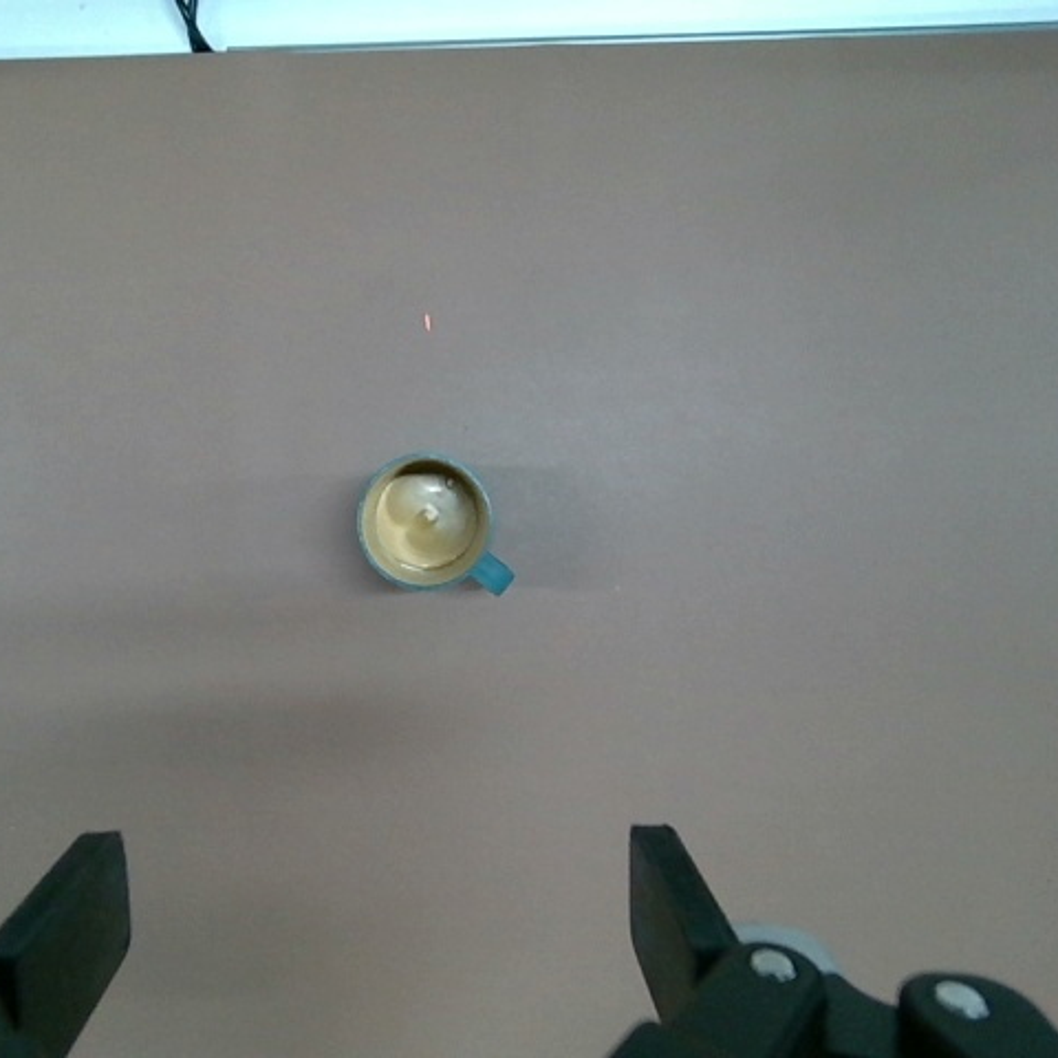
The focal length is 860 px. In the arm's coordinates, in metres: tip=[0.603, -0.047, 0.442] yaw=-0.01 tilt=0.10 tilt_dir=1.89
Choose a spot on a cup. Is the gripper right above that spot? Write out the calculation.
Cup: pixel (422, 512)
Where the gripper would land: (435, 606)
Error right in the picture ~ -0.009 m
Error up in the picture ~ 0.066 m
Picture right, in the arm's axes = (cos(yaw), sin(yaw)) = (cos(-0.01), sin(-0.01)) = (1.000, -0.010)
Picture up, in the arm's axes = (-sin(yaw), cos(yaw)) = (0.010, 1.000)
Move = error right * picture right + error up * picture up = -0.009 * (1.000, -0.010) + 0.066 * (0.010, 1.000) = (-0.008, 0.066) m
Goal = tip + move = (0.603, -0.047) + (-0.008, 0.066) = (0.595, 0.019) m
Distance to move = sqrt((-0.008)**2 + 0.066**2) = 0.066 m
Lined up (within 0.02 m)? 0.066 >= 0.02, so no
